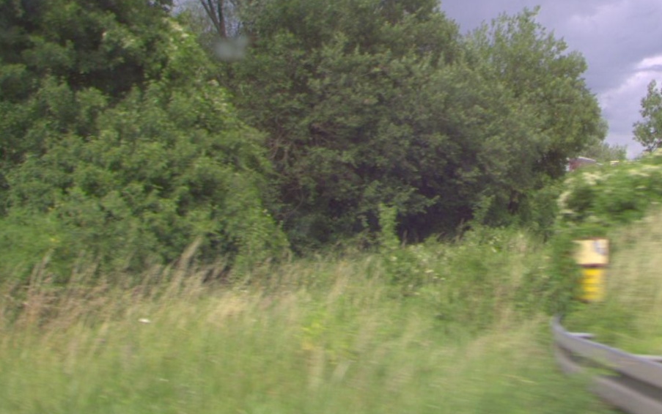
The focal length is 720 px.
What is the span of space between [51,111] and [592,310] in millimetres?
9841

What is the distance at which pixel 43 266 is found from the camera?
9.47 m

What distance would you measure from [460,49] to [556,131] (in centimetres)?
893

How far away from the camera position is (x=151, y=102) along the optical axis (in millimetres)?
12634

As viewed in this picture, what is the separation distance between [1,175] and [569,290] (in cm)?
993

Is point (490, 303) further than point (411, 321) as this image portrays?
No

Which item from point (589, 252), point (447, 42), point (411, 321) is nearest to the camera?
point (589, 252)

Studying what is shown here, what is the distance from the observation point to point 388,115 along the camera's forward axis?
1954 cm

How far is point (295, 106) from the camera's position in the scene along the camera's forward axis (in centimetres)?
1853

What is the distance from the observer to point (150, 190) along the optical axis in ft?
39.0

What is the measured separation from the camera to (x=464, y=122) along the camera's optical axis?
1876 centimetres

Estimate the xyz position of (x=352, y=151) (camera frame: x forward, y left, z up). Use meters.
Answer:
(18.46, -0.60, 1.38)

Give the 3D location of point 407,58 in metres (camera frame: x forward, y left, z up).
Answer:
(19.94, -2.16, 4.00)

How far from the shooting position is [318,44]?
22.6 m

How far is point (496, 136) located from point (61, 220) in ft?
46.7

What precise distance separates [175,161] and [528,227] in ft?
45.5

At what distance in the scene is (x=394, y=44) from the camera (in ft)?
65.1

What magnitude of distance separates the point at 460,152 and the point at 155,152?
9.94 m

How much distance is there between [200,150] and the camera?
1315 centimetres

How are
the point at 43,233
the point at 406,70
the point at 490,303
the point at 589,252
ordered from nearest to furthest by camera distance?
the point at 589,252 < the point at 490,303 < the point at 43,233 < the point at 406,70

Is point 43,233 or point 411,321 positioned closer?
point 43,233

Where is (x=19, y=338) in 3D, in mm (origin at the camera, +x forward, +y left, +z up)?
(7866, 3199, -1311)

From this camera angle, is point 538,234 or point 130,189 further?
point 538,234
